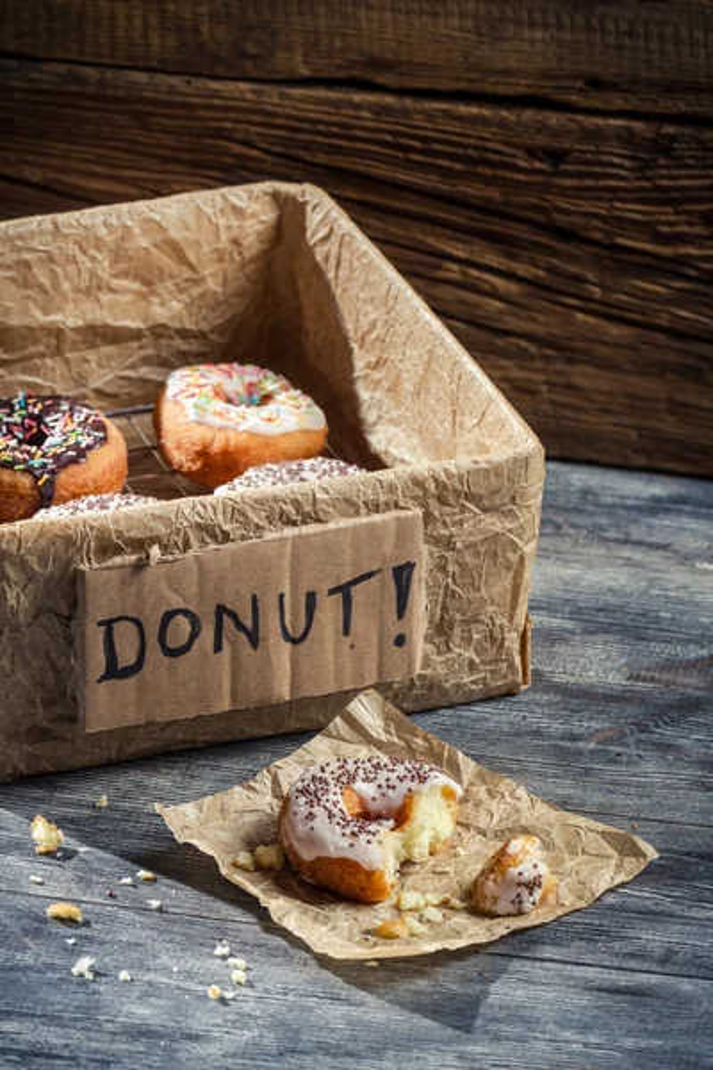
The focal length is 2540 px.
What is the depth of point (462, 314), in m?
1.468
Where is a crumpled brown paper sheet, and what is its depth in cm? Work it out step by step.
Location: (475, 833)
Opposite edges: (164, 819), (653, 858)
Apparent size = √((653 − 164)² + (858 − 819)²) = 491 px
Real size ≈ 21.7 cm
Depth = focal length × real size / apparent size = 2540 × 21.7 / 491 = 112.3 cm
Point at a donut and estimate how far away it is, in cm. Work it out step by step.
Location: (366, 823)
Opposite edges: (284, 847), (462, 792)
Apparent size = √((462 − 284)² + (847 − 792)²) = 186 px
Real size ≈ 8.1 cm
Depth = focal length × real size / apparent size = 2540 × 8.1 / 186 = 110.6 cm
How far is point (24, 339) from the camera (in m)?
1.387
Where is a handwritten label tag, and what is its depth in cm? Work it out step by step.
Location: (250, 623)
Opposite edges: (79, 662), (421, 584)
Apparent size = √((421 − 79)² + (662 − 584)²) = 351 px
Real size ≈ 15.9 cm
Depth = focal length × real size / apparent size = 2540 × 15.9 / 351 = 115.1 cm
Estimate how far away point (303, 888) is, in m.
1.095
